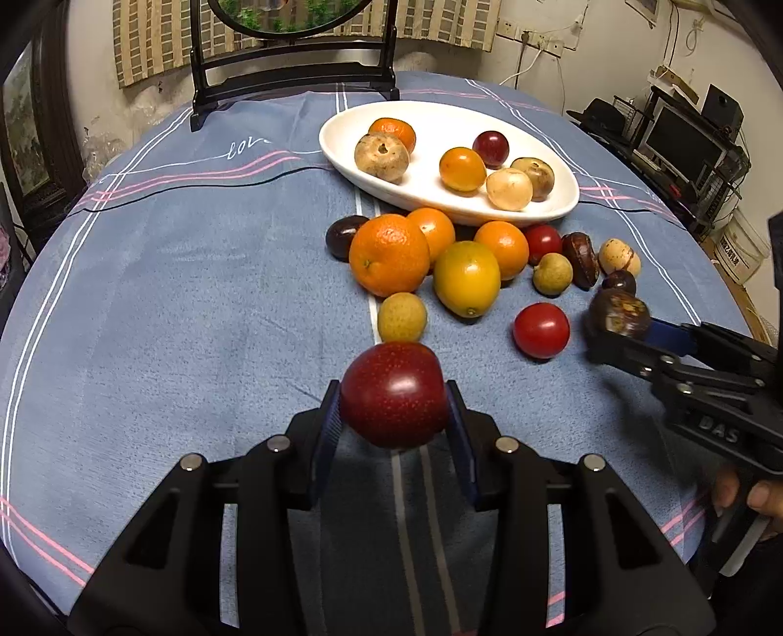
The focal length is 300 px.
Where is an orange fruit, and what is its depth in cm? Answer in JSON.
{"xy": [390, 250], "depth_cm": 14.6}
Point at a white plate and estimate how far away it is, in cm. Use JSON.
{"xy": [441, 126], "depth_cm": 31.9}
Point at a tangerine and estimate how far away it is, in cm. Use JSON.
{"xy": [401, 129], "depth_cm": 23.4}
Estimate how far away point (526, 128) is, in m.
0.38
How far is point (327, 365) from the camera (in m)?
0.14
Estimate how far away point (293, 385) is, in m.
0.14
